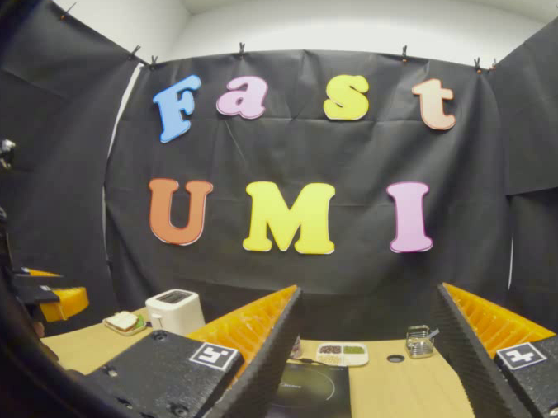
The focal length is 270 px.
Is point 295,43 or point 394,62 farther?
point 295,43

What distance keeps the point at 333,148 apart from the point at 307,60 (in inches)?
22.04

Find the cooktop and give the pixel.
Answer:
(314, 399)

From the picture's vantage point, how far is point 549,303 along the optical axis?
0.47 metres

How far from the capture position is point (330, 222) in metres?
1.00

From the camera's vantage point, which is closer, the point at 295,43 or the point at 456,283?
the point at 456,283

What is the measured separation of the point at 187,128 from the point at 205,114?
11.3 cm

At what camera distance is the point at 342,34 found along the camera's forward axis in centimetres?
135.7

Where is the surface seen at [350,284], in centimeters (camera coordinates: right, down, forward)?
(25.3, 33.1, 94.1)

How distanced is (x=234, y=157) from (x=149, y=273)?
27.44 inches

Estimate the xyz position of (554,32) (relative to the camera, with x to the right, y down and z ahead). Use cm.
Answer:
(91.9, -75.0, 31.6)

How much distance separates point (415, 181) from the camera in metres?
0.90

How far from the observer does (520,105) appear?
629 millimetres

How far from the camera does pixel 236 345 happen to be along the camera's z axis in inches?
3.87

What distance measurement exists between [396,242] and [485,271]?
1.307 ft

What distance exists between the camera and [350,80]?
41.22 inches

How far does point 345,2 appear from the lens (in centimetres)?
146.1

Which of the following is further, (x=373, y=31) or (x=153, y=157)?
(x=373, y=31)
